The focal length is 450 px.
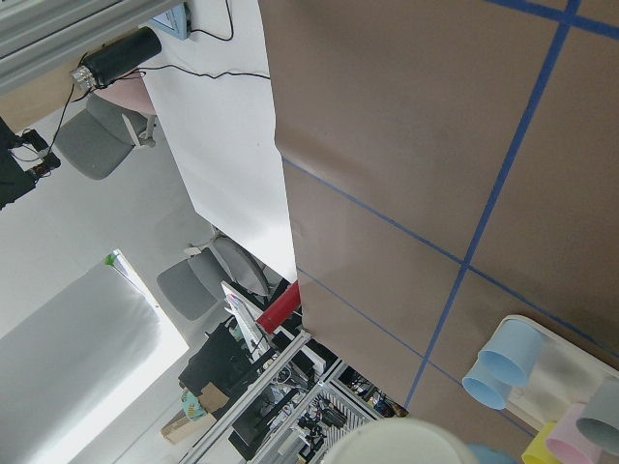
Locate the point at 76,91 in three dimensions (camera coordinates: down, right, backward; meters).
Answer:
(-0.349, -0.585, -1.117)

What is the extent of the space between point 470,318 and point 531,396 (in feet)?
0.65

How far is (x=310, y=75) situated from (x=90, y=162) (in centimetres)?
205.5

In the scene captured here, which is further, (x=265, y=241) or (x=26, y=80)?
(x=265, y=241)

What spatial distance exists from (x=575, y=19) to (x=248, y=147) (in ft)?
2.88

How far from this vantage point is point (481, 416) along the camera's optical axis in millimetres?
1022

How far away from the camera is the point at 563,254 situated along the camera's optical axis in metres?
0.56

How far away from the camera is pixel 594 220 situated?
0.50 meters

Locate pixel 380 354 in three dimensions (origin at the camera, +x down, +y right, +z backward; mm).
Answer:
(330, 186, -1193)

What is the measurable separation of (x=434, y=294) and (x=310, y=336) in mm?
747

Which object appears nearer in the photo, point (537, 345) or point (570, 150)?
point (570, 150)

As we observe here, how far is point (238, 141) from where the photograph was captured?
1183 mm

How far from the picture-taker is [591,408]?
0.61 m

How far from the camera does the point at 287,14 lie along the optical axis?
24.23 inches

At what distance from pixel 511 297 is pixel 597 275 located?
15.0cm

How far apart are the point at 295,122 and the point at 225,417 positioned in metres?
0.97

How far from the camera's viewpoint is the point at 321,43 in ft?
2.00

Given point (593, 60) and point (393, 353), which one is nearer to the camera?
point (593, 60)

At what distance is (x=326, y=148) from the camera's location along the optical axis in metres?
0.76

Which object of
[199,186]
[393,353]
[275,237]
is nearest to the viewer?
[393,353]

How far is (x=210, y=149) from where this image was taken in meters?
1.33

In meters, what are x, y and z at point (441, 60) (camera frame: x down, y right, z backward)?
(-0.191, 0.147, -0.502)

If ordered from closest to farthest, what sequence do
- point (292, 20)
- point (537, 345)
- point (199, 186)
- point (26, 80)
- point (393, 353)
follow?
1. point (26, 80)
2. point (292, 20)
3. point (537, 345)
4. point (393, 353)
5. point (199, 186)
